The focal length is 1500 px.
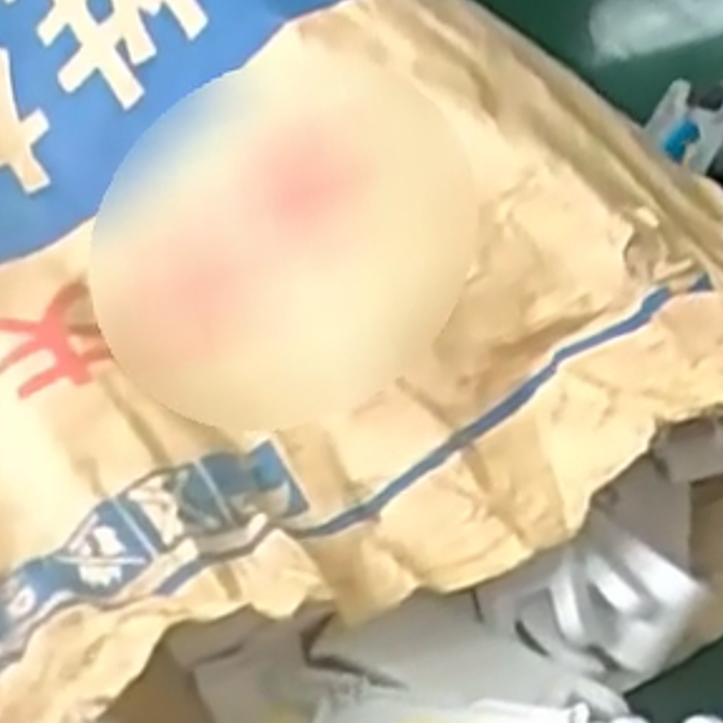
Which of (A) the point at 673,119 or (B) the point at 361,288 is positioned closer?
(B) the point at 361,288

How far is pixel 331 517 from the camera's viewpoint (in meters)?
0.532

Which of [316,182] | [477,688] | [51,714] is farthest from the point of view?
[316,182]

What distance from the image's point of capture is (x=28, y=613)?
0.490 m

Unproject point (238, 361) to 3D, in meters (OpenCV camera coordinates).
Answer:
(-0.050, 0.000, 0.604)

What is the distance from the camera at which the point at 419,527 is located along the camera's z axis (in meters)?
0.518

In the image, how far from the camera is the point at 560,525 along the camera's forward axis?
51.3 centimetres

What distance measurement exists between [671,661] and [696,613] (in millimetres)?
19

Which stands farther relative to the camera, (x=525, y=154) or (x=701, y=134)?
(x=701, y=134)

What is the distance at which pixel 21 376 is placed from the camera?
55.6cm

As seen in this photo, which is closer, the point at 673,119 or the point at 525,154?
the point at 525,154

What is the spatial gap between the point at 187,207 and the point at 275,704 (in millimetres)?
185

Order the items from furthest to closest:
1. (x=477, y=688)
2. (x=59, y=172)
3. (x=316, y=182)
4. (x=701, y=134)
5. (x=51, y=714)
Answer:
(x=701, y=134)
(x=59, y=172)
(x=316, y=182)
(x=477, y=688)
(x=51, y=714)

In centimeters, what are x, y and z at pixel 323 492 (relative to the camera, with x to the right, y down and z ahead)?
(-1.4, 4.7, 53.4)

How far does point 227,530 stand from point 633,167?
0.192 meters

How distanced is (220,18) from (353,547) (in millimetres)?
222

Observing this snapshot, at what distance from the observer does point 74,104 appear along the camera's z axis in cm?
62.1

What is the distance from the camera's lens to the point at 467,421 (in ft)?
1.740

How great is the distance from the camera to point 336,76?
1.773 feet

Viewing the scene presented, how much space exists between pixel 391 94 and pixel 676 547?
0.193 meters

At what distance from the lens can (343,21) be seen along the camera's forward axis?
1.875 feet

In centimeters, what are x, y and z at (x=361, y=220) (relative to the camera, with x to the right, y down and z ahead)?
(0.0, -5.4, 57.9)

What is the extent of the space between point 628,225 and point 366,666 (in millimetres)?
172
